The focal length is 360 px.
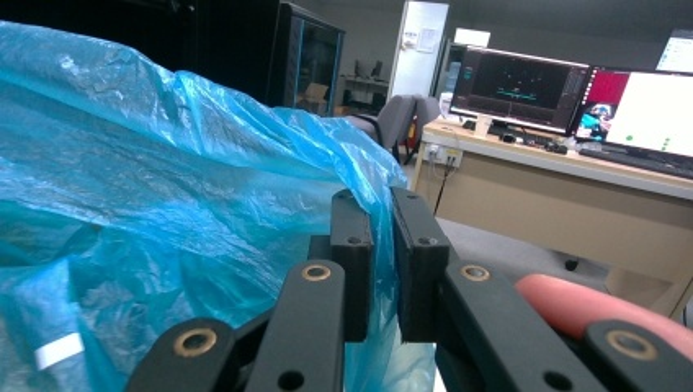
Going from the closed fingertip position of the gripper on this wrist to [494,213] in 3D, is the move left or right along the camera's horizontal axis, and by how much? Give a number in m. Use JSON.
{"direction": "right", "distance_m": 0.672}

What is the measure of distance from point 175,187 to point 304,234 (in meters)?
0.06

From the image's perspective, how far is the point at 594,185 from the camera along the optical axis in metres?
1.46

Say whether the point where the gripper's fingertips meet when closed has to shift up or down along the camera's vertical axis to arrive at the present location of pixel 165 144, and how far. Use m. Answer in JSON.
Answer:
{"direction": "up", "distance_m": 0.026}

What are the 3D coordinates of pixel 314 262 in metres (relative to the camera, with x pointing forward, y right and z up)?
(0.075, -0.006, -0.014)

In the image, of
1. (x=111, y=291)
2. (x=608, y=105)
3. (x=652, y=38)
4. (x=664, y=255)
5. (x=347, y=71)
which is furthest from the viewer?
(x=347, y=71)

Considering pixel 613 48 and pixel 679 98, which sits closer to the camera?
pixel 679 98

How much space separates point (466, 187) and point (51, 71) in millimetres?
1632

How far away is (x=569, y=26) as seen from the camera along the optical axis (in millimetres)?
4147

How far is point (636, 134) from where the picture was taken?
167.5 centimetres

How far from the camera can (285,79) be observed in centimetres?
153.9

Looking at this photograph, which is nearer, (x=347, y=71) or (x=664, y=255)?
(x=664, y=255)

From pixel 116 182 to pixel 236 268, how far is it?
58 millimetres

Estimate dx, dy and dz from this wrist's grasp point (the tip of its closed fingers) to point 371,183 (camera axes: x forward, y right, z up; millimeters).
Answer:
(0, -1, 10)

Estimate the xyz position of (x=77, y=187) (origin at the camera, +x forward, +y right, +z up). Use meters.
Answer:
(0.134, -0.102, 0.003)

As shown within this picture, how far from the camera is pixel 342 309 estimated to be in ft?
0.20

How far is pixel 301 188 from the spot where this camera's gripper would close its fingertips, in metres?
0.04

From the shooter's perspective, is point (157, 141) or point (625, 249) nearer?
point (157, 141)

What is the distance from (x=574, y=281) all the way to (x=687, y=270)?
59.7 cm

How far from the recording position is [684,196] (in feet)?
4.46

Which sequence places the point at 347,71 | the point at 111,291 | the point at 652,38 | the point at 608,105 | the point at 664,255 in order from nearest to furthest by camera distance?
the point at 111,291
the point at 664,255
the point at 608,105
the point at 652,38
the point at 347,71

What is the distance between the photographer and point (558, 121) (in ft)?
5.98

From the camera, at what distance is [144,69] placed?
5.43 inches

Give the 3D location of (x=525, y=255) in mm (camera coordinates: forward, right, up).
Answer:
(2199, 1119, -374)

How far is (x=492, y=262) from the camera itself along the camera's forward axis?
2061mm

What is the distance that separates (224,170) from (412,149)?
3.78 metres

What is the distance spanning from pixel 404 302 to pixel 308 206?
0.211 ft
